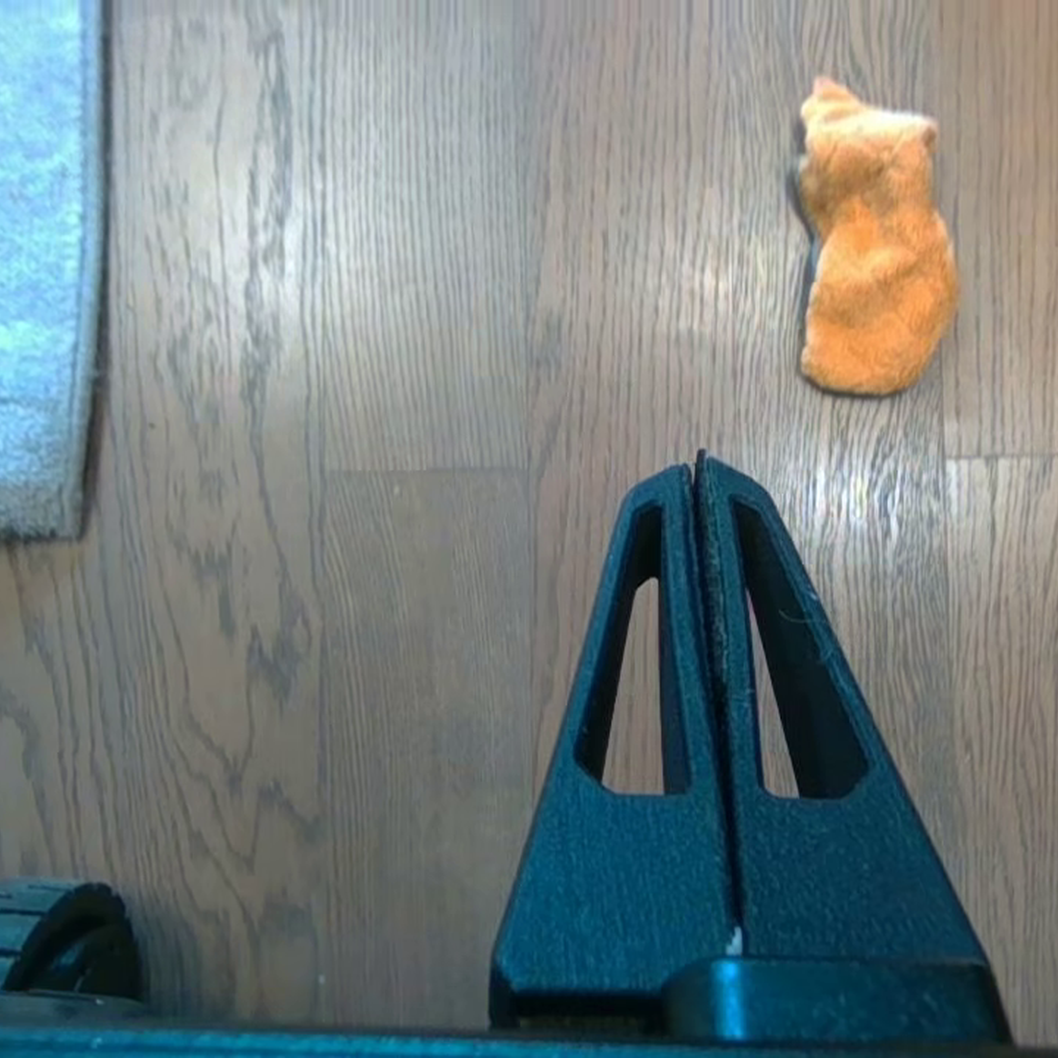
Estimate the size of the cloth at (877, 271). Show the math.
True size ≈ 16.3 cm
Endpoints: (875, 109), (880, 394)
Size in pixels = sqrt((880 - 875)^2 + (394 - 109)^2) = 285 px
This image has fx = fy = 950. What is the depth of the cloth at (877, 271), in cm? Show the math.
Distance = focal length * true size / size in pixels = 950 * 16.3 / 285 = 54.3 cm
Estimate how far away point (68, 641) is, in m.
0.589
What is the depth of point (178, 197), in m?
0.599
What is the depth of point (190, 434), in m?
0.592
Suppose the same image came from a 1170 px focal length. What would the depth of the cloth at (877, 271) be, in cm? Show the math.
Distance = focal length * true size / size in pixels = 1170 * 16.3 / 285 = 66.9 cm
